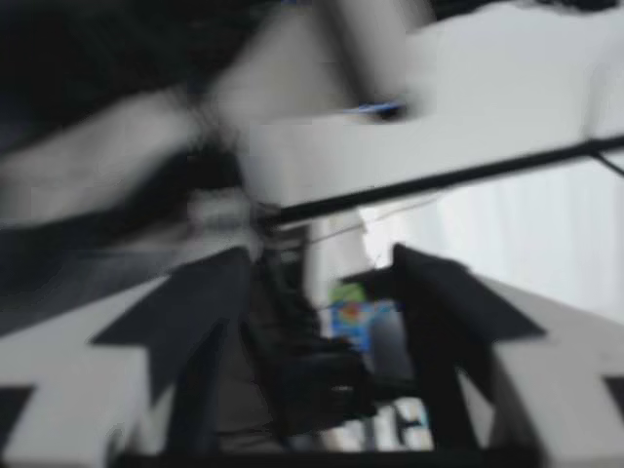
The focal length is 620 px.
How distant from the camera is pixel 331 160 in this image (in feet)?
2.940

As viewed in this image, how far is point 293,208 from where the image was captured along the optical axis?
0.855m

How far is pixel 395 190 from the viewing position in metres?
0.862

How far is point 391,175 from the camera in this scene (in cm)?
91.3

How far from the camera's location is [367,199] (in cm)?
85.9
